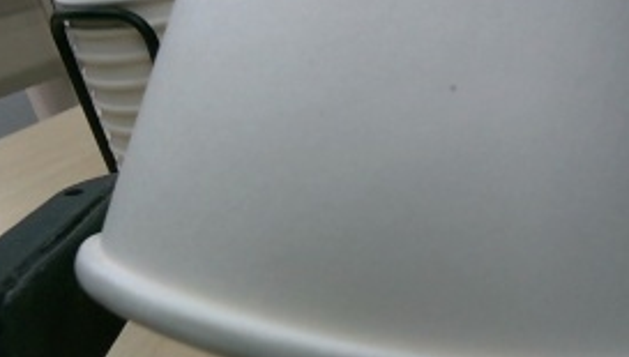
How far away from the viewer does the surface at <588, 164> sit? -> 5.5 cm
What depth would a depth sensor at the camera report for the surface at <319, 40>? -> 5.5 cm
Which one is closer up, the surface at <130, 33> or the surface at <8, 337>? -> The surface at <8, 337>
